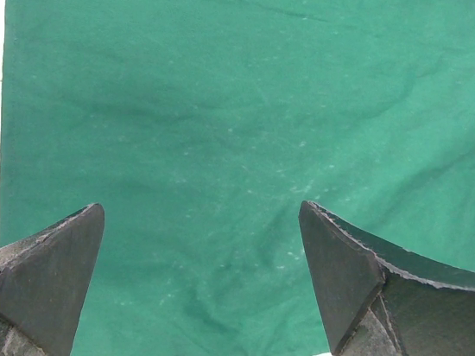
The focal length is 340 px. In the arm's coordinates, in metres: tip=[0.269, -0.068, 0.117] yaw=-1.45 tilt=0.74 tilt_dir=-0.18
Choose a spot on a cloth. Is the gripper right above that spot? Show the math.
Cloth: pixel (196, 88)
Where the gripper would land: (170, 165)
Offset right in the picture ≈ 0.019 m
Offset up in the picture ≈ 0.055 m
Picture right, in the arm's axes = (cos(yaw), sin(yaw)) = (cos(-1.45), sin(-1.45)) = (0.121, -0.993)
Picture up, in the arm's axes = (-sin(yaw), cos(yaw)) = (0.993, 0.121)
Move = offset right × picture right + offset up × picture up = 0.019 × (0.121, -0.993) + 0.055 × (0.993, 0.121) = (0.057, -0.012) m
Goal = tip + move = (0.269, -0.068) + (0.057, -0.012) = (0.326, -0.080) m
Length of the move = √(0.057² + (-0.012)²) = 0.058 m
Lined up (within 0.02 m)? 0.058 ≥ 0.02, so no
